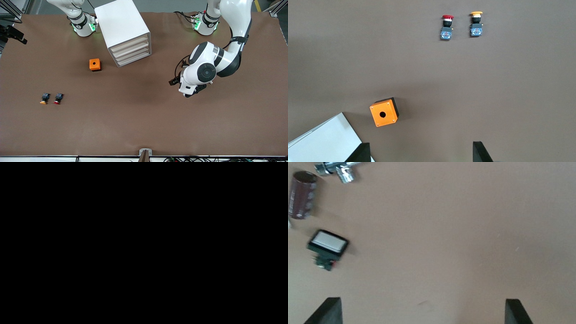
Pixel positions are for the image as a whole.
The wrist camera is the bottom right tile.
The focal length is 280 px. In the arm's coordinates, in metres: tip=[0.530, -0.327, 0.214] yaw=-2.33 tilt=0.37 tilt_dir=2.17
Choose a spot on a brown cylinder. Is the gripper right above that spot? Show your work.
Brown cylinder: pixel (302, 195)
Going straight down, the gripper lands at: (446, 183)
Gap right in the picture ≈ -0.188 m
Gap up in the picture ≈ -0.009 m
Picture right, in the arm's axes = (cos(yaw), sin(yaw)) = (cos(-2.33), sin(-2.33)) = (-0.688, -0.725)
Picture up, in the arm's axes = (-sin(yaw), cos(yaw)) = (0.725, -0.688)
Move = gap right × picture right + gap up × picture up = -0.188 × (-0.688, -0.725) + (-0.009) × (0.725, -0.688) = (0.123, 0.142) m
Target = tip + move = (0.530, -0.327) + (0.123, 0.142) = (0.653, -0.185) m
Length of the move = √(0.123² + 0.142²) = 0.188 m
Lined up (within 0.02 m)? 0.188 ≥ 0.02, so no
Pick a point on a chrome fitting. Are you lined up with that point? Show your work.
Chrome fitting: pixel (340, 164)
Going straight down, the gripper lands at: (446, 183)
Gap right in the picture ≈ -0.130 m
Gap up in the picture ≈ 0.031 m
Picture right, in the arm's axes = (cos(yaw), sin(yaw)) = (cos(-2.33), sin(-2.33)) = (-0.688, -0.725)
Picture up, in the arm's axes = (-sin(yaw), cos(yaw)) = (0.725, -0.688)
Move = gap right × picture right + gap up × picture up = -0.130 × (-0.688, -0.725) + 0.031 × (0.725, -0.688) = (0.112, 0.073) m
Target = tip + move = (0.530, -0.327) + (0.112, 0.073) = (0.642, -0.254) m
Length of the move = √(0.112² + 0.073²) = 0.134 m
Lined up (within 0.02 m)? 0.134 ≥ 0.02, so no
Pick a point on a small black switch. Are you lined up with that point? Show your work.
Small black switch: pixel (328, 245)
Going straight down, the gripper lands at: (446, 183)
Gap right in the picture ≈ -0.168 m
Gap up in the picture ≈ -0.088 m
Picture right, in the arm's axes = (cos(yaw), sin(yaw)) = (cos(-2.33), sin(-2.33)) = (-0.688, -0.725)
Picture up, in the arm's axes = (-sin(yaw), cos(yaw)) = (0.725, -0.688)
Move = gap right × picture right + gap up × picture up = -0.168 × (-0.688, -0.725) + (-0.088) × (0.725, -0.688) = (0.052, 0.182) m
Target = tip + move = (0.530, -0.327) + (0.052, 0.182) = (0.582, -0.145) m
Length of the move = √(0.052² + 0.182²) = 0.189 m
Lined up (within 0.02 m)? 0.189 ≥ 0.02, so no
